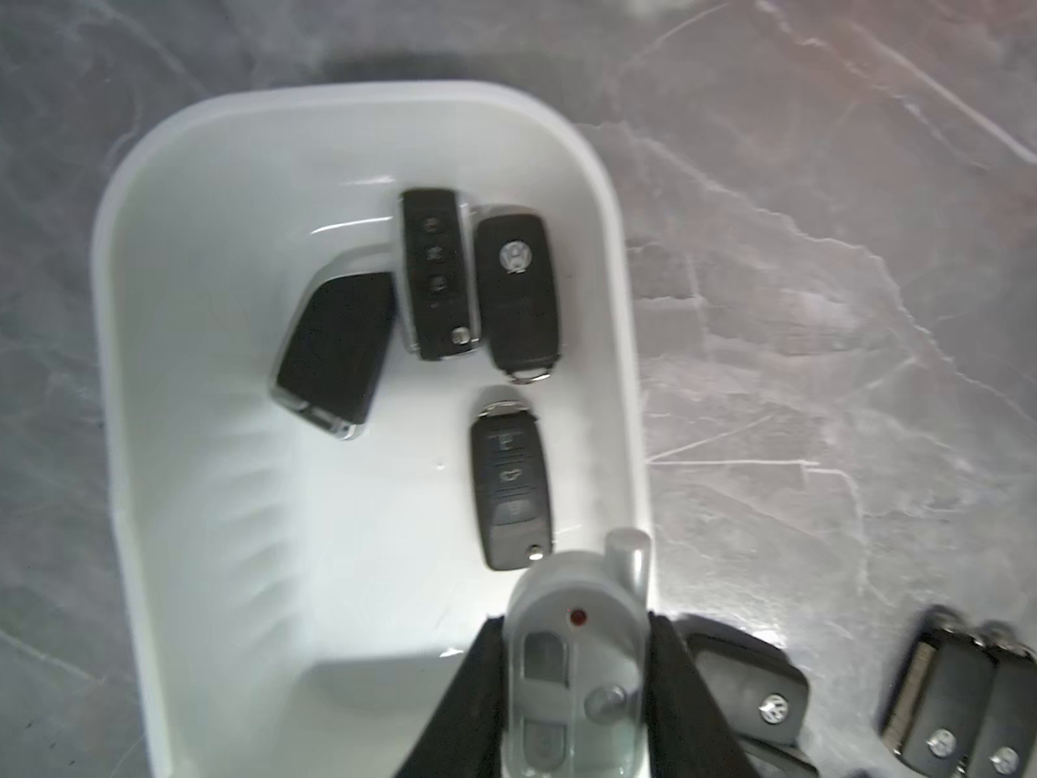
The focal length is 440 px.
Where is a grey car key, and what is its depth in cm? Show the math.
Position in the image: (576, 681)
Endpoints: (505, 651), (648, 654)
Span in the image = √((648 − 505)² + (654 − 651)²) = 143 px
Actual span ≈ 2.5 cm
Distance from the camera = focal length × actual span / span in the image = 440 × 2.5 / 143 = 7.7 cm
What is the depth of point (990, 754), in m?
0.221
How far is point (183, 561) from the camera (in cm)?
15.4
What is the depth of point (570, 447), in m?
0.212
